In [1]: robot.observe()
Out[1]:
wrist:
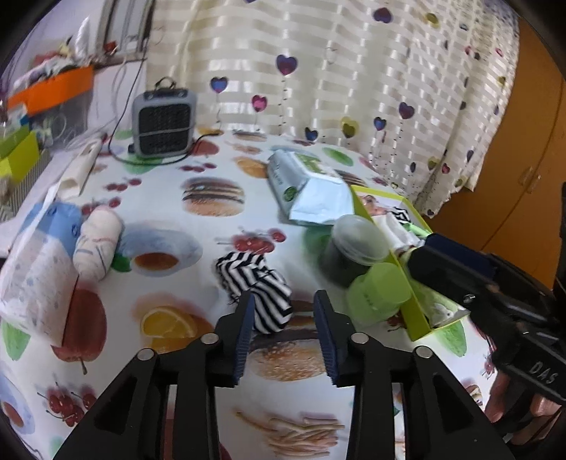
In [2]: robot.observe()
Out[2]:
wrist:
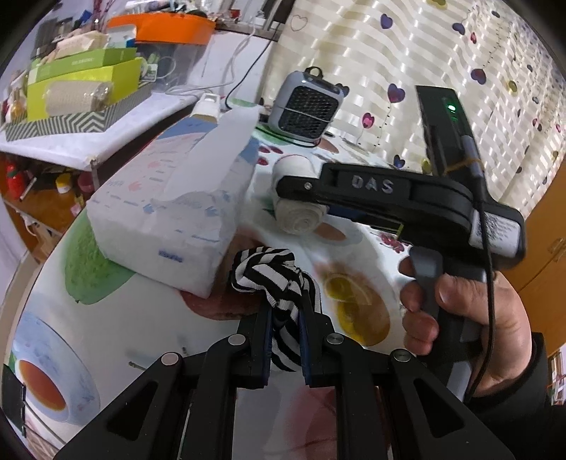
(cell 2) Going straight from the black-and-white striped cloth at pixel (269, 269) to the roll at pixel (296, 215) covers 8.0 cm.
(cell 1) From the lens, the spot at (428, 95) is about 53.0 cm away.
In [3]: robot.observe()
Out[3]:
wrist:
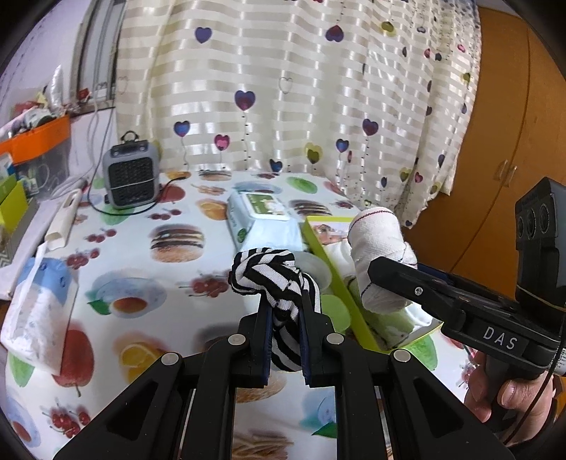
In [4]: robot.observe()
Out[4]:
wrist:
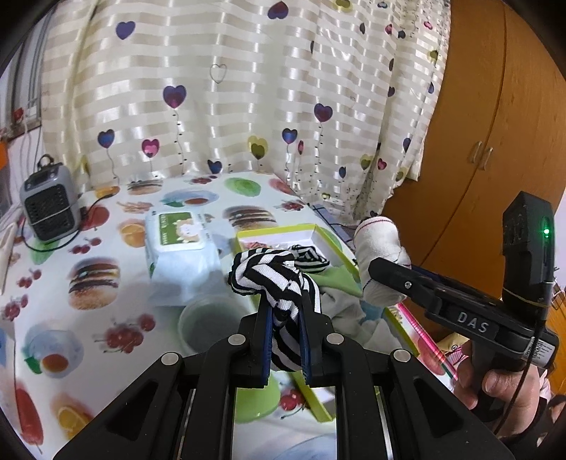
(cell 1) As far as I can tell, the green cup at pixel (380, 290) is 18.4 cm from the camera.
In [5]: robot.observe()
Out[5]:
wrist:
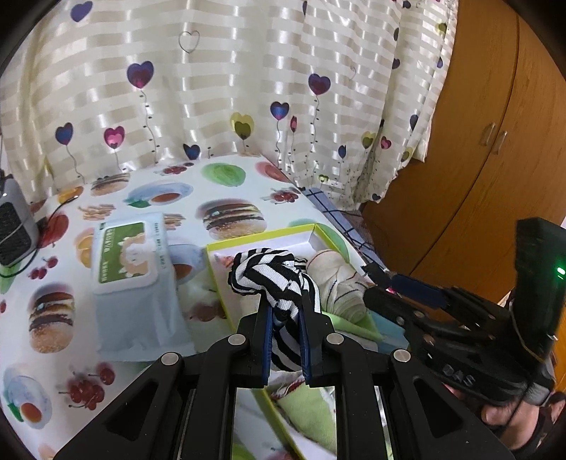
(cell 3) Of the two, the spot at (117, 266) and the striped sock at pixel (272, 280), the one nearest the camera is the striped sock at pixel (272, 280).
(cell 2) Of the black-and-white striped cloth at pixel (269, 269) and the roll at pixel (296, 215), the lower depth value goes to the black-and-white striped cloth.
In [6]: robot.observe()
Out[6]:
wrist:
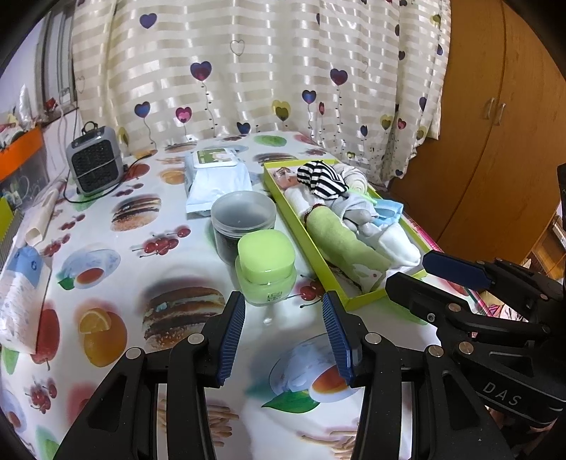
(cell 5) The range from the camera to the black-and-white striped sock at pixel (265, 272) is 10.9 cm.
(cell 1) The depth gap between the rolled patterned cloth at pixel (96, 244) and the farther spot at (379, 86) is 34.1 cm.
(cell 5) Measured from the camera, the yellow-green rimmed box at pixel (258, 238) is 26.6 cm away.
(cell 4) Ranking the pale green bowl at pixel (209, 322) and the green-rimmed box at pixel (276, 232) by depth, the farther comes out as the green-rimmed box.
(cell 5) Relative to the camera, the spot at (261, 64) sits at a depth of 36.5 cm.
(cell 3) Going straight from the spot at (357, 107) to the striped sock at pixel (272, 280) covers 71.4 cm.
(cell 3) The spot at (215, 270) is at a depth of 30.7 cm.
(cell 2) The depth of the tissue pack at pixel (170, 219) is 9.4 cm.
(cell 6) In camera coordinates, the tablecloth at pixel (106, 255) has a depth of 23.0 cm.
